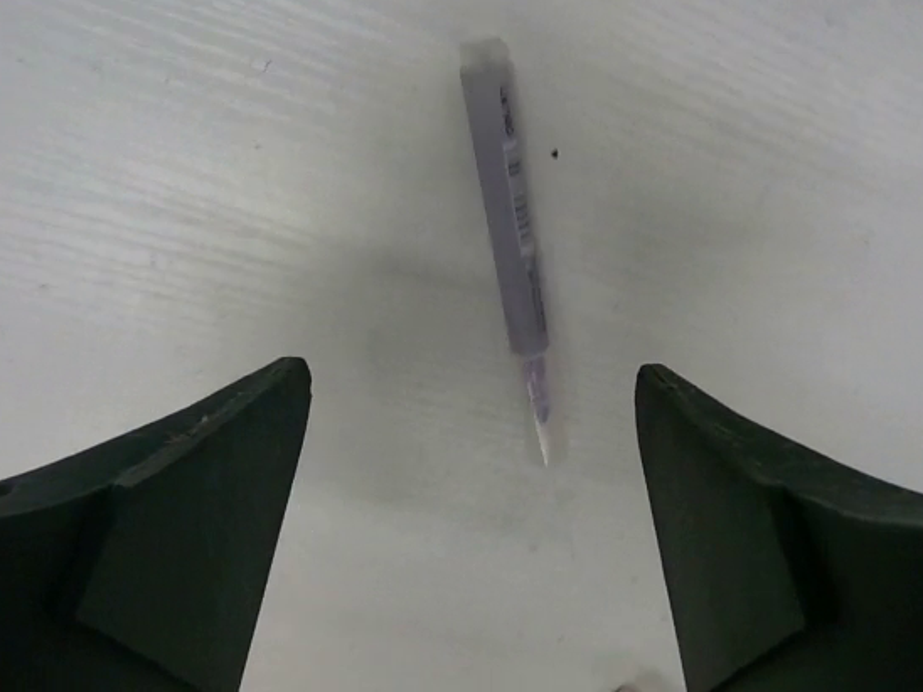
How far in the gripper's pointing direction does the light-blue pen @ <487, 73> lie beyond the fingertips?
0.05 meters.
